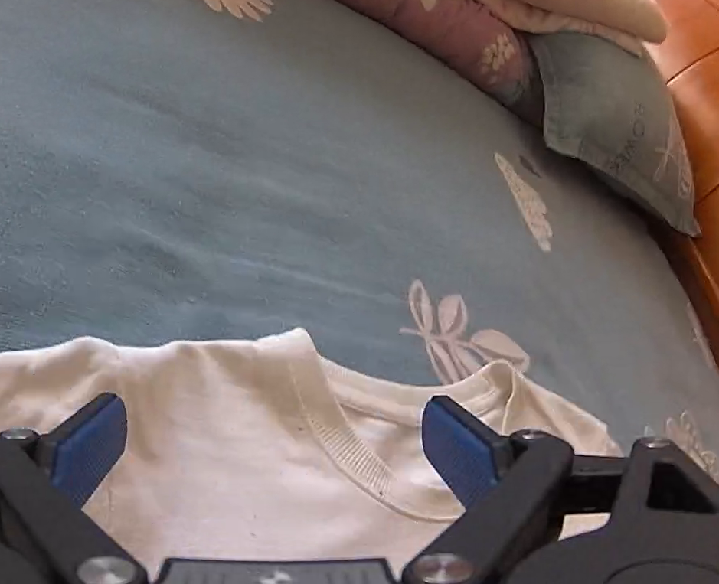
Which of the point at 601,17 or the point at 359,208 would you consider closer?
the point at 359,208

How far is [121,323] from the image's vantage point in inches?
8.18

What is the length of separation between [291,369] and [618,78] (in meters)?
0.740

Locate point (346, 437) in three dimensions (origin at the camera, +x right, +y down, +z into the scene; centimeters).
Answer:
(-0.5, 6.4, 24.8)

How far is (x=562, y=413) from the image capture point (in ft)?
1.205

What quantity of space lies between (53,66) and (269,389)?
0.207m

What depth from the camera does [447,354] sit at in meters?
0.337

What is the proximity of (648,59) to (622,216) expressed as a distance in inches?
10.76

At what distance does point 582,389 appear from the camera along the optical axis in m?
0.423

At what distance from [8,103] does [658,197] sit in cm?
89.3

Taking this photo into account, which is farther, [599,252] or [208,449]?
[599,252]

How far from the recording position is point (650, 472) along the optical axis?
85 mm

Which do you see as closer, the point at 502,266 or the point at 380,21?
the point at 502,266

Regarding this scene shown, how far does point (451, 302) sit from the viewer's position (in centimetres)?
37.1

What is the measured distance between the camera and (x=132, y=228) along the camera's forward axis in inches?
9.33

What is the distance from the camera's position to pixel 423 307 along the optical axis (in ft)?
1.143

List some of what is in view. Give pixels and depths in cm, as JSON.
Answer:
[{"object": "shoulder", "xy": [220, 389], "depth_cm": 21.9}, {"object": "bed", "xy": [52, 136], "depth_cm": 23.3}]

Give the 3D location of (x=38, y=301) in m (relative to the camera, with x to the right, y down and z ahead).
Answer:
(-0.118, 0.005, 0.187)
